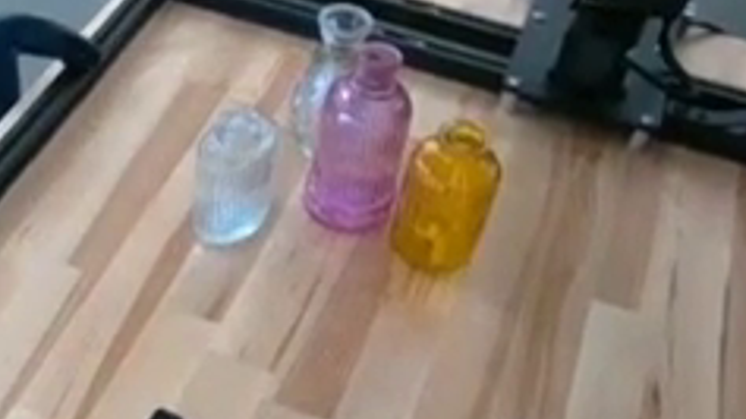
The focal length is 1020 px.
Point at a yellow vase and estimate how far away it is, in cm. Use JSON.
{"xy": [454, 174], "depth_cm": 65.7}
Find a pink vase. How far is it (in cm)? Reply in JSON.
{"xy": [369, 111], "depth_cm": 66.5}
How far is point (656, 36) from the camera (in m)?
0.86
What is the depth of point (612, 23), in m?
0.78
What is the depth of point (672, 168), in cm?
79.9
